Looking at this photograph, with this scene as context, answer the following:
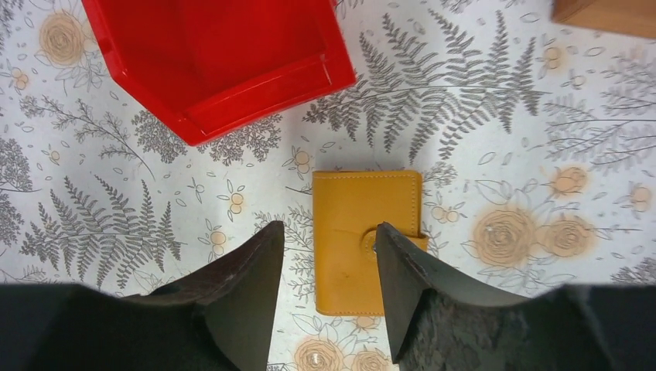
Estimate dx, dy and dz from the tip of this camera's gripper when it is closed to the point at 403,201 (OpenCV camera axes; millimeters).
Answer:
(49, -10, 73)

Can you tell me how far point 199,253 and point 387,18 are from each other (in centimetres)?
22.5

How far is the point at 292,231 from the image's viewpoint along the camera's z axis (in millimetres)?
256

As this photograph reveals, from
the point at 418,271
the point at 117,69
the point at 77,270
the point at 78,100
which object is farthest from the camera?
the point at 77,270

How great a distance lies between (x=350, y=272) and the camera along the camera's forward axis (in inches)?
9.24

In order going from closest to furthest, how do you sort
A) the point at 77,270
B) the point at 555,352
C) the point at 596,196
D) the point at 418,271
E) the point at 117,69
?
the point at 555,352, the point at 418,271, the point at 117,69, the point at 596,196, the point at 77,270

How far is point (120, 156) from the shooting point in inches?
10.54

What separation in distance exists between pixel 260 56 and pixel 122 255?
7.96 inches

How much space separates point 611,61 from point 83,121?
1.253 feet

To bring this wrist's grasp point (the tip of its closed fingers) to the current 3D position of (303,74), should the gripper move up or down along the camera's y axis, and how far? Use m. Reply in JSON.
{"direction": "up", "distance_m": 0.086}

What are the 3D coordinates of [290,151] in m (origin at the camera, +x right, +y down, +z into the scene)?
(-0.030, -0.028, 0.247)

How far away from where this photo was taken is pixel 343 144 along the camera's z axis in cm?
24.0

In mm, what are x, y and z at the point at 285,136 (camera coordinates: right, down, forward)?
(-33, -39, 245)

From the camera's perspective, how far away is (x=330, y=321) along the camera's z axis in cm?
26.3

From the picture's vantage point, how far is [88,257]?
287mm

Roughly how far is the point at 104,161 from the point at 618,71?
37.4 cm

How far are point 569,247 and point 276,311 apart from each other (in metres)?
0.220

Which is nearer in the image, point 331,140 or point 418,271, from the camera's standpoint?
point 418,271

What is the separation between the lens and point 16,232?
29.4cm

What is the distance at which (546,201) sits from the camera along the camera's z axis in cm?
22.6

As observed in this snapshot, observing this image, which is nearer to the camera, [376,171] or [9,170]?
[376,171]

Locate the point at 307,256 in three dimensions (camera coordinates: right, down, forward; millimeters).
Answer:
(-18, 51, 257)

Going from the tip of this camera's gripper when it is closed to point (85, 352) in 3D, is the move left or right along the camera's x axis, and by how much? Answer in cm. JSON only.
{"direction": "left", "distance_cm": 2.6}

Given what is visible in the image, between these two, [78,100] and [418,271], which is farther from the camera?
[78,100]

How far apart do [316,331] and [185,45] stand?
0.237 m

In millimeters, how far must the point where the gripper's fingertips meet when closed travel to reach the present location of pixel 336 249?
88

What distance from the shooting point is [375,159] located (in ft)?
0.783
